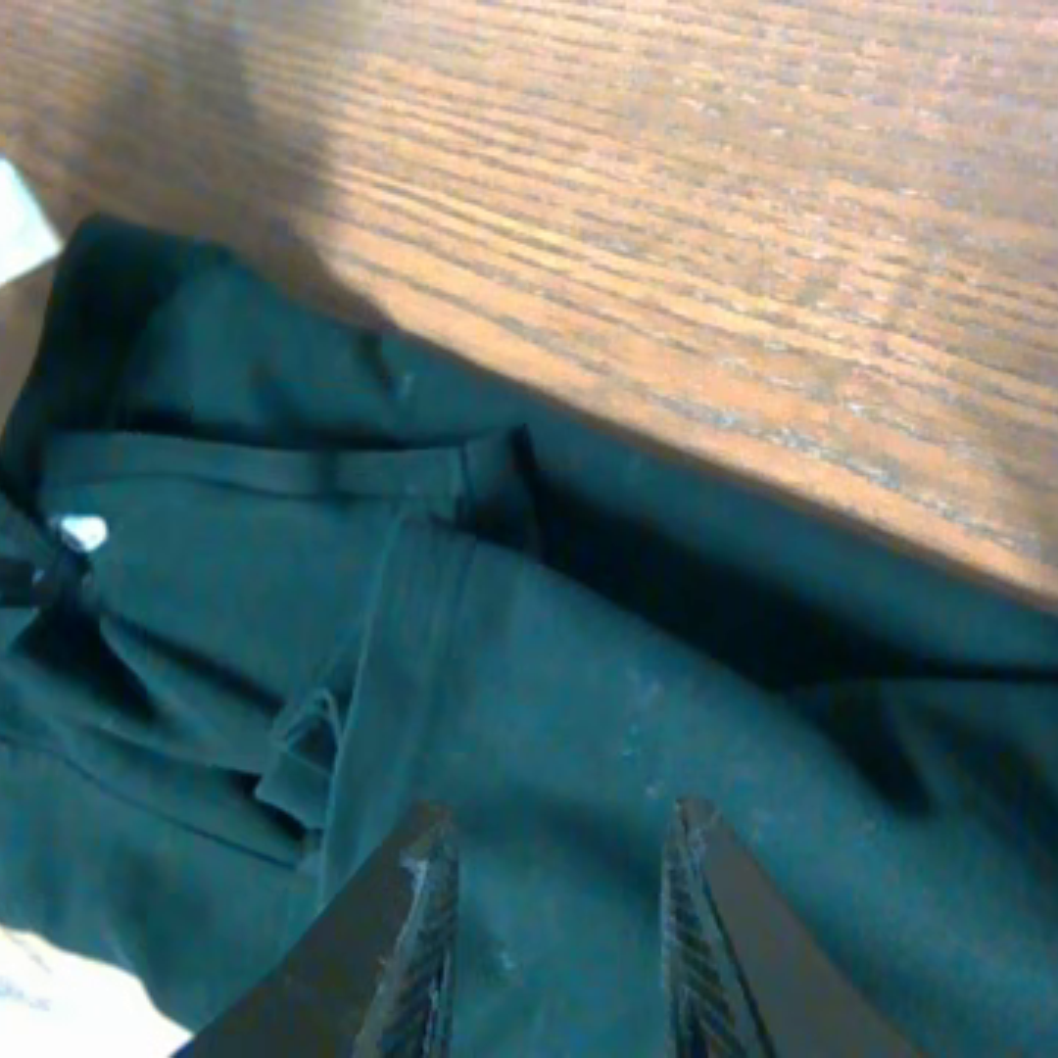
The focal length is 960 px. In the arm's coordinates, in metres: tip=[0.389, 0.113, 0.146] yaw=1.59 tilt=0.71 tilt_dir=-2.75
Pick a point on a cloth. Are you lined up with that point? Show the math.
Cloth: at (436, 601)
Spot straight below the gripper: (741, 796)
Offset right in the picture ≈ -0.076 m
Offset up in the picture ≈ 0.048 m
Picture right, in the arm's axes = (cos(yaw), sin(yaw)) = (cos(1.59), sin(1.59)) = (-0.019, 1.000)
Picture up, in the arm's axes = (-sin(yaw), cos(yaw)) = (-1.000, -0.019)
Move = offset right * picture right + offset up * picture up = -0.076 * (-0.019, 1.000) + 0.048 * (-1.000, -0.019) = (-0.047, -0.077) m
Target = tip + move = (0.389, 0.113) + (-0.047, -0.077) = (0.342, 0.036) m
Length of the move = sqrt((-0.047)^2 + (-0.077)^2) = 0.090 m
Lined up (within 0.02 m)? 0.090 >= 0.02, so no
